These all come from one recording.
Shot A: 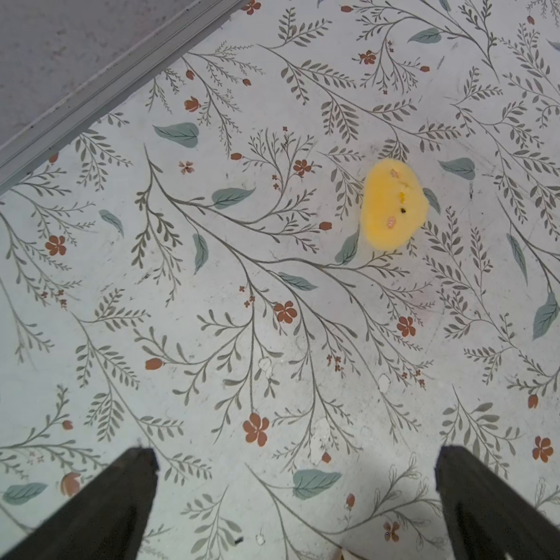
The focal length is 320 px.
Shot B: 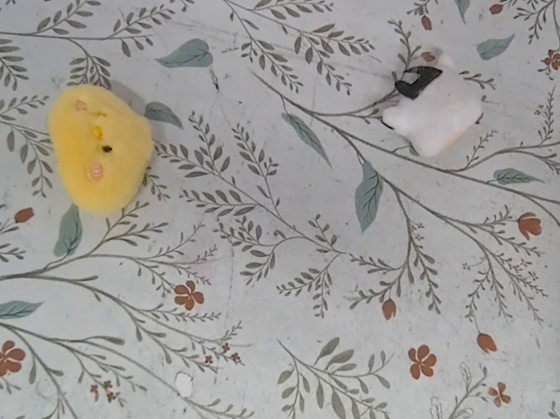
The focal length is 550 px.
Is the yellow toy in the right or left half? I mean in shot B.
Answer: left
